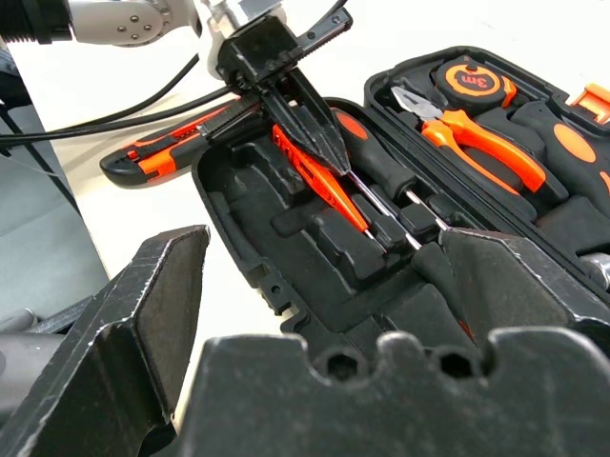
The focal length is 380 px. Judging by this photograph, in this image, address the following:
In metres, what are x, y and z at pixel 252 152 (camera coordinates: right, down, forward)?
(-0.032, -0.050, 0.253)

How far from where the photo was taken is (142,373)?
62 millimetres

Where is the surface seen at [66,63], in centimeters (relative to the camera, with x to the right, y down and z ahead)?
(-22.4, -15.7, 35.7)

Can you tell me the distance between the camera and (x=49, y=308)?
1.027 meters

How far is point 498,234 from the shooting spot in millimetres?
83

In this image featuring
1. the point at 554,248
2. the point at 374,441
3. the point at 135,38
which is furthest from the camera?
the point at 135,38

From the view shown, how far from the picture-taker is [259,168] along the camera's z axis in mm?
253

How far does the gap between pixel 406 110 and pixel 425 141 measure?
3.6 centimetres

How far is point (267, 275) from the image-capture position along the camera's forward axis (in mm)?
199

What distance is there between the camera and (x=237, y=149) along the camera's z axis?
250 millimetres

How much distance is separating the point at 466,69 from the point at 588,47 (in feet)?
0.527

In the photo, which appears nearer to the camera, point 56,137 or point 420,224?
point 420,224

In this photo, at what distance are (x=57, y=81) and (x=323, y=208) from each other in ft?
0.925

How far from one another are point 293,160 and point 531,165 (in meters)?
0.153

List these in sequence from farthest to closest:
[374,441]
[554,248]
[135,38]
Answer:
[135,38] → [554,248] → [374,441]

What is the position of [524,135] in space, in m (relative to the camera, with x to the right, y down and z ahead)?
(0.153, -0.062, 0.253)

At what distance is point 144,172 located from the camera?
0.828ft

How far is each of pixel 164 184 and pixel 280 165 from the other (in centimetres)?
8.5

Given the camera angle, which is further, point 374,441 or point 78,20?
point 78,20

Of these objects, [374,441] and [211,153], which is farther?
[211,153]

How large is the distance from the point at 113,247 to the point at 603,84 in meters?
0.419

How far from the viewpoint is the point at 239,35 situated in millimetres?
211

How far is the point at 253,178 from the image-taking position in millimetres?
251
